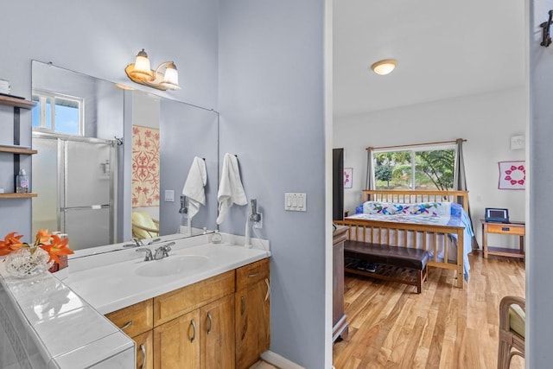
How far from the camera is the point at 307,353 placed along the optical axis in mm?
1647

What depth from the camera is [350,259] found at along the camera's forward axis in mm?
3639

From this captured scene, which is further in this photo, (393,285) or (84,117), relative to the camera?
(393,285)

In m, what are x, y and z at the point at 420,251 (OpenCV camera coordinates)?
(1.81, 0.84, 3.17)

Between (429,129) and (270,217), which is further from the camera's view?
(429,129)

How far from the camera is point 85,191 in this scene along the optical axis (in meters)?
1.44

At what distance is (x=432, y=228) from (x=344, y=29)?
2642 millimetres

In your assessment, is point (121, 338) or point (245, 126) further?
point (245, 126)

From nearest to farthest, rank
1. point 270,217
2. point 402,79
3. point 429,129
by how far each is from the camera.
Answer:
point 270,217 → point 402,79 → point 429,129

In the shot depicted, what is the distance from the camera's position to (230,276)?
1506mm

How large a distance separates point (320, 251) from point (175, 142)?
130 centimetres

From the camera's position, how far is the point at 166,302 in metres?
1.20

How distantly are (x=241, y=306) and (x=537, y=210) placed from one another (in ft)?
5.04

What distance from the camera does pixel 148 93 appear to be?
1.70 meters

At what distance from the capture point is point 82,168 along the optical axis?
1.42 metres

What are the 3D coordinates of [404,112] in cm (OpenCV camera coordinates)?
(271, -152, 533)

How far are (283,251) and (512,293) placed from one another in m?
2.98

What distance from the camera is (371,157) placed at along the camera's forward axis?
5.66 meters

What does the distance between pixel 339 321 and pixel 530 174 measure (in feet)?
5.30

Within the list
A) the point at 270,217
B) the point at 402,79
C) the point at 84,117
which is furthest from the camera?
the point at 402,79

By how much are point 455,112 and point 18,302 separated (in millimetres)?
6056

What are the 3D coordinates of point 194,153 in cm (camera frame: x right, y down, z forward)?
(-65, -25, 199)

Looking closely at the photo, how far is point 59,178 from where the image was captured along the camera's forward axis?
1331 millimetres
